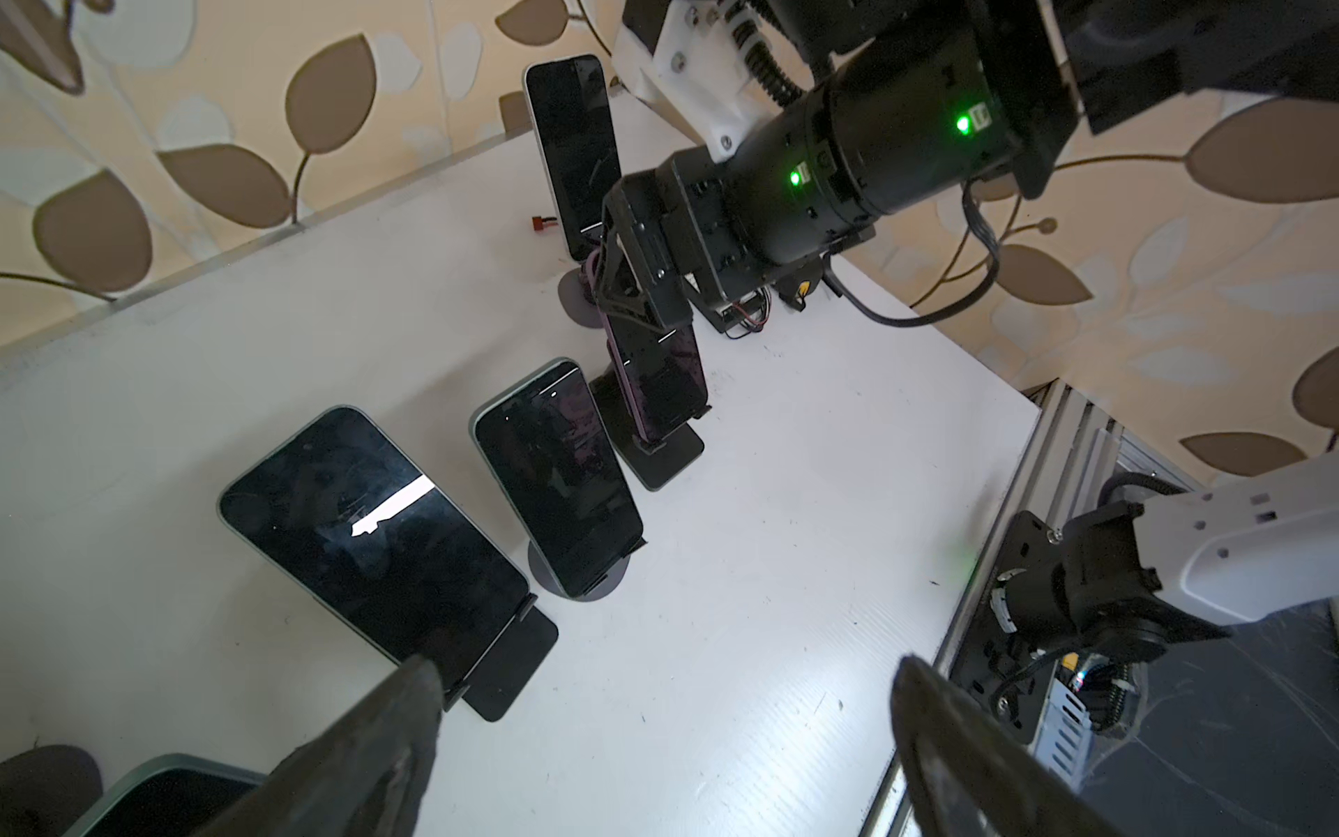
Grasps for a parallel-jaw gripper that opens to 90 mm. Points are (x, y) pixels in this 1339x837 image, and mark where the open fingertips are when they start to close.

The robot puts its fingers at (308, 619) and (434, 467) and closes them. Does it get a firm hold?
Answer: Yes

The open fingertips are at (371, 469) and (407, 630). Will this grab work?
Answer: No

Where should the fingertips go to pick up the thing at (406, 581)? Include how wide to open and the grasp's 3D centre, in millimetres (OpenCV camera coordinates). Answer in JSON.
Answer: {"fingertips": [[308, 619], [445, 476]], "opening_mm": 89, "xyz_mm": [-155, 63, 253]}

